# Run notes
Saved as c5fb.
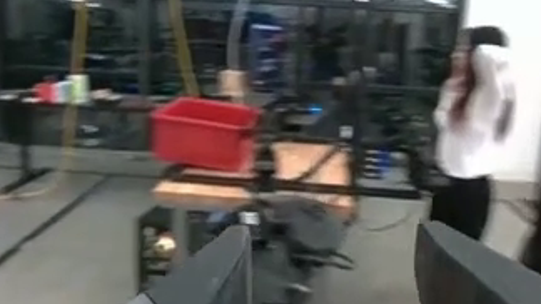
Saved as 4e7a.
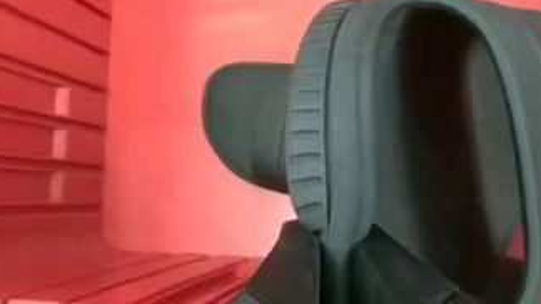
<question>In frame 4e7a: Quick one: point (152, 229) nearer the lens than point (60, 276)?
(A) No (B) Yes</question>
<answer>(A)</answer>
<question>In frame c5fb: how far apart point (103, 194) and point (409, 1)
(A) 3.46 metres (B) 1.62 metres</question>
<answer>(A)</answer>
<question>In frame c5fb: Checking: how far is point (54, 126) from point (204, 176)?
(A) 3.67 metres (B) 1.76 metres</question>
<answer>(A)</answer>
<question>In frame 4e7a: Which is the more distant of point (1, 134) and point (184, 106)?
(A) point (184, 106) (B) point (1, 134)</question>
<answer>(A)</answer>
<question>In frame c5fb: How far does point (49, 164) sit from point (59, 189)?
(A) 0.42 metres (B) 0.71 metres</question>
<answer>(B)</answer>
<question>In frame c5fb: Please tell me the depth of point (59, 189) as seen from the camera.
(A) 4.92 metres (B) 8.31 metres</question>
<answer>(A)</answer>
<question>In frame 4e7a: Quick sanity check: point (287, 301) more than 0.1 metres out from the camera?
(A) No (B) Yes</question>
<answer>(A)</answer>
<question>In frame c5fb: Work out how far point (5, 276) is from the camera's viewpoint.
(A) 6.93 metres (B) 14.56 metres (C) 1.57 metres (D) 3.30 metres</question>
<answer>(D)</answer>
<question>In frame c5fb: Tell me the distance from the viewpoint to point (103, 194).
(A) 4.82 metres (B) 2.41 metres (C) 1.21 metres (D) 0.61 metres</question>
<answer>(A)</answer>
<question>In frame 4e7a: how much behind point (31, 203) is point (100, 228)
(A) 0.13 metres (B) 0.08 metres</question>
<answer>(B)</answer>
